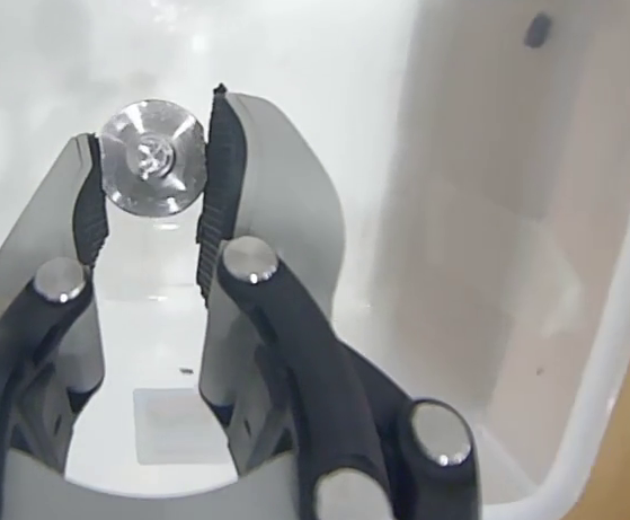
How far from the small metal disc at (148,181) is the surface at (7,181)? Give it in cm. 9.2 cm
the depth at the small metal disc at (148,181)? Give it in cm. 12.3 cm
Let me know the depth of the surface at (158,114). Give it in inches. 4.7 in
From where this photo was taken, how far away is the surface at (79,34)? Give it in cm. 16.4 cm
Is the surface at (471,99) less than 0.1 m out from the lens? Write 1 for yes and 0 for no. 0
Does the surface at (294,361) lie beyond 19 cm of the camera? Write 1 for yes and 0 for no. 0
